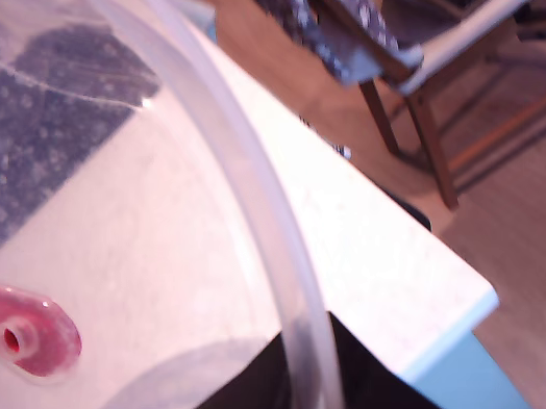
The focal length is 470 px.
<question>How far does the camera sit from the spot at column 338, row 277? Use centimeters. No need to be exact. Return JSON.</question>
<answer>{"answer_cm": 29}</answer>
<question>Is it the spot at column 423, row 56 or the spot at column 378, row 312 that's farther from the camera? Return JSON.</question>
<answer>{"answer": "spot at column 423, row 56"}</answer>
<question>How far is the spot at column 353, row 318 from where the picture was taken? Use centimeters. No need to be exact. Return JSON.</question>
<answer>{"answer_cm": 27}</answer>
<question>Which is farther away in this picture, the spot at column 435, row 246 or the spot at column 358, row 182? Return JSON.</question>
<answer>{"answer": "spot at column 358, row 182"}</answer>
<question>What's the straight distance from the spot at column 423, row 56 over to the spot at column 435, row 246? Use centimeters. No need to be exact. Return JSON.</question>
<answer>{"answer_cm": 74}</answer>
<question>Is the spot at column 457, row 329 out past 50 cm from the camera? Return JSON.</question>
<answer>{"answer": false}</answer>
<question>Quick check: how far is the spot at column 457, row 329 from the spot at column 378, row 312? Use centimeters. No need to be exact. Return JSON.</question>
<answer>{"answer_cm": 4}</answer>
